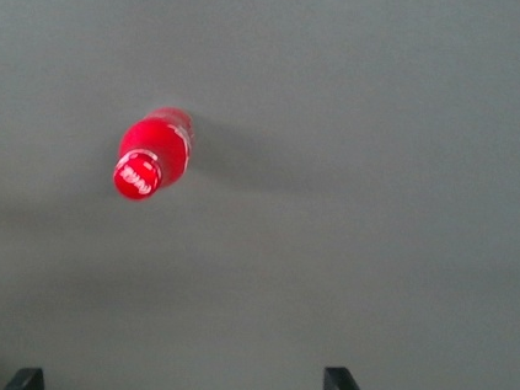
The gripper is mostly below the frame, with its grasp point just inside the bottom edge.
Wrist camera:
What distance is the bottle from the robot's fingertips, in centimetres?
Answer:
16.9cm
